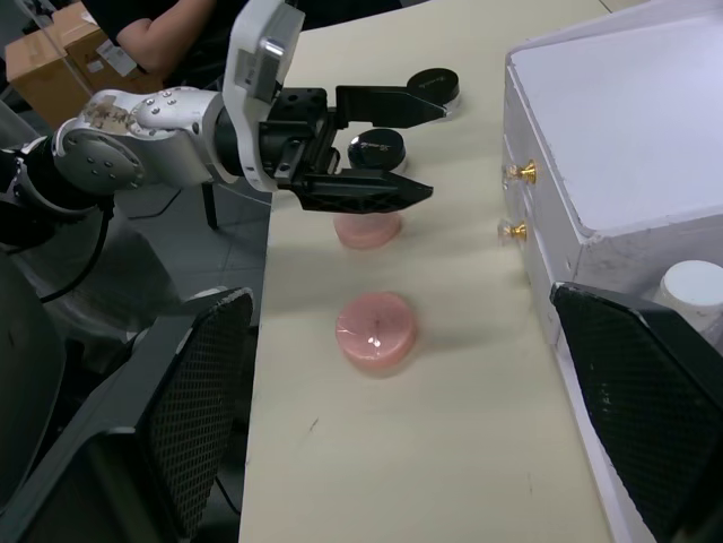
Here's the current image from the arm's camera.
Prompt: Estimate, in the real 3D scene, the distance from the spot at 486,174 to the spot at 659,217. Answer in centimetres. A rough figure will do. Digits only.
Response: 21

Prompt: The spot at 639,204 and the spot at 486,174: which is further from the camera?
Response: spot at 486,174

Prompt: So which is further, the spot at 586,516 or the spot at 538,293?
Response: spot at 538,293

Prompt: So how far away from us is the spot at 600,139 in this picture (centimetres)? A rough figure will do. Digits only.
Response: 22

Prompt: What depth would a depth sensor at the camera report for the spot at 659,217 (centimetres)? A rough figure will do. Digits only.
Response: 18

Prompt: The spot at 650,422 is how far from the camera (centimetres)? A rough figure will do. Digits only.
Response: 7

